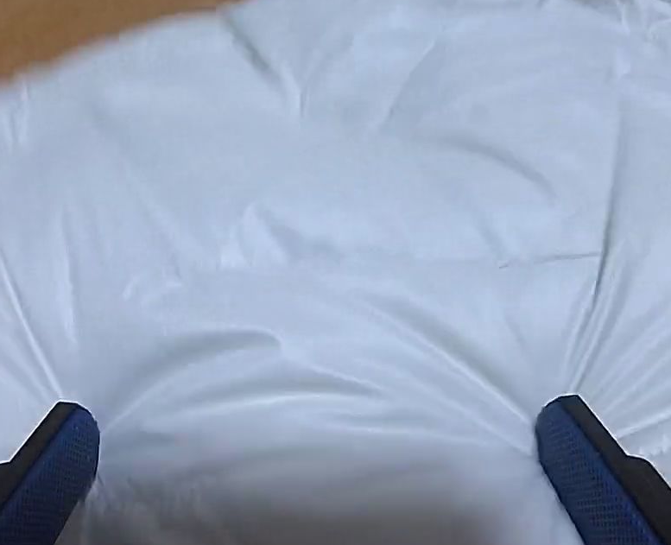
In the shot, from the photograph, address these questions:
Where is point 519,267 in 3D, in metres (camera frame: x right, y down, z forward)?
(0.053, -0.001, 0.147)

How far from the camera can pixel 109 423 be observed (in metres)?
0.12

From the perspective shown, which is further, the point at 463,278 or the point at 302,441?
the point at 463,278

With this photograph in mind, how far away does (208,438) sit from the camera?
116 mm

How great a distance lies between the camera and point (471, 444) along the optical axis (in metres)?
0.11

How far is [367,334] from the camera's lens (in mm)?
132

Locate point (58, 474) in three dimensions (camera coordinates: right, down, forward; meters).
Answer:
(-0.052, 0.039, 0.086)

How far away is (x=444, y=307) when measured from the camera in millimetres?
137

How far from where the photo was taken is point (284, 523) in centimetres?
10.3

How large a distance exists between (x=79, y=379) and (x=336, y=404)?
0.07m

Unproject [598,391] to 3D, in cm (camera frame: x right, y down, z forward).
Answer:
(6.9, 3.2, 12.6)

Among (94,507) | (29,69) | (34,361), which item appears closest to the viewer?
(94,507)

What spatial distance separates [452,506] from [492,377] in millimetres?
35

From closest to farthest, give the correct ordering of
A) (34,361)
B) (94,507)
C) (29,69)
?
1. (94,507)
2. (34,361)
3. (29,69)

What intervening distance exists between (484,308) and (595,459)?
59mm

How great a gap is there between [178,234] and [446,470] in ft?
0.32

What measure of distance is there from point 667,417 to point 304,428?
9.8cm

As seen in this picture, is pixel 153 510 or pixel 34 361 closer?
pixel 153 510

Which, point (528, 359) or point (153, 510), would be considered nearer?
point (153, 510)

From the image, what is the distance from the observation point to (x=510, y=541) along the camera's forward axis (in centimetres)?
9.8

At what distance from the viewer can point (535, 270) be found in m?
0.15

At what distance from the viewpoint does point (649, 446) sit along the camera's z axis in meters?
0.12
